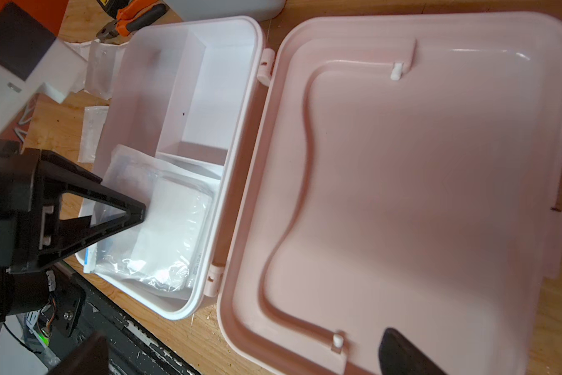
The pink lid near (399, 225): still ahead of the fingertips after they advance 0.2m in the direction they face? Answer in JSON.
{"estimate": false}

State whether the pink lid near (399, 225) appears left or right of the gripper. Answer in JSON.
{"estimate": "right"}

